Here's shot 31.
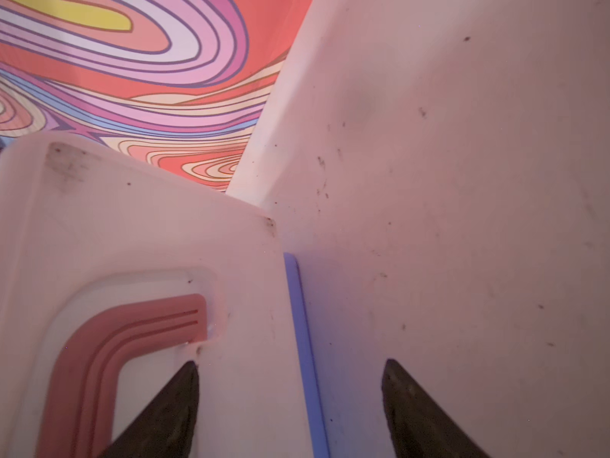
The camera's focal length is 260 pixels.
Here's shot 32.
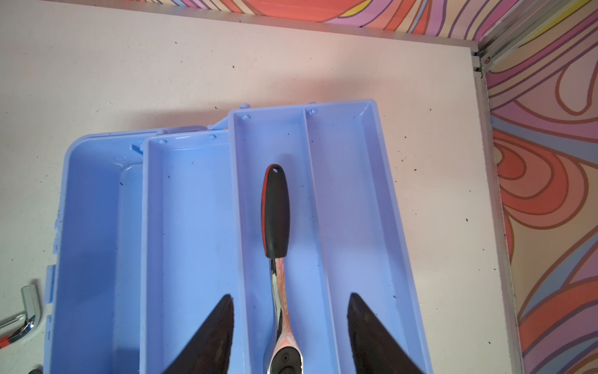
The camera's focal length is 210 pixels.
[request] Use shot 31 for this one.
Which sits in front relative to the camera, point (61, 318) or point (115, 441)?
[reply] point (115, 441)
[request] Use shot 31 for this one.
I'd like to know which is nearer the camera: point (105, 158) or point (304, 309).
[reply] point (105, 158)
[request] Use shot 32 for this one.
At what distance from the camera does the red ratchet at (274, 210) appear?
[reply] 15.8 centimetres
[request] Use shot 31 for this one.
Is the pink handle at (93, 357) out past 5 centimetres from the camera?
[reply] yep
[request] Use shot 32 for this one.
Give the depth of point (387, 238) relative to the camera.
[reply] 17.0 centimetres
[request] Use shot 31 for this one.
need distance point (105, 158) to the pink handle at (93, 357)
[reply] 7.6 centimetres
